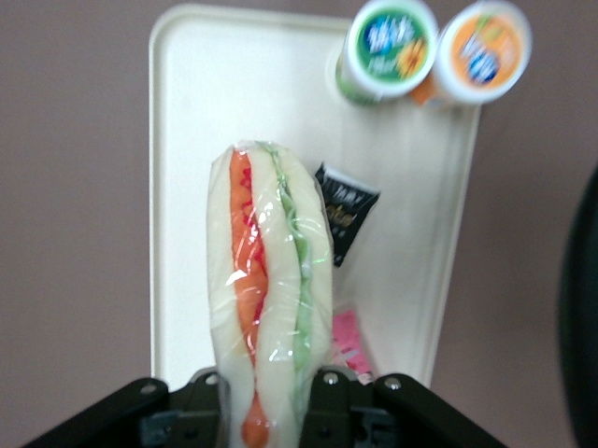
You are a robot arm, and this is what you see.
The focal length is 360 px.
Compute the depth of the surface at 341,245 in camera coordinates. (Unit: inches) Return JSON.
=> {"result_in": 11.5}
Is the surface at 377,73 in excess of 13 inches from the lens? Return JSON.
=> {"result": false}
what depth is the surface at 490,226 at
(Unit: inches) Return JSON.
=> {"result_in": 12.6}
